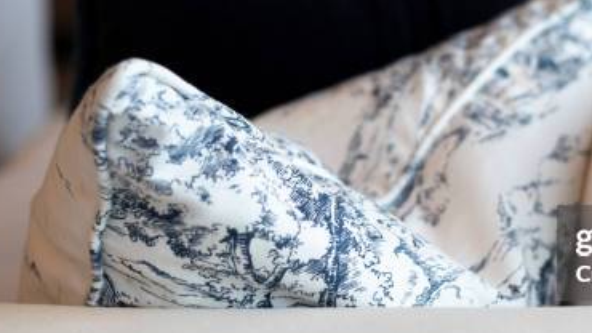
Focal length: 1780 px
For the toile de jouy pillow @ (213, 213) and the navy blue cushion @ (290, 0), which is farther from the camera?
navy blue cushion
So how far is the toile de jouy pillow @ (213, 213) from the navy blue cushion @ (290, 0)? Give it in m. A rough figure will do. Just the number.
0.46
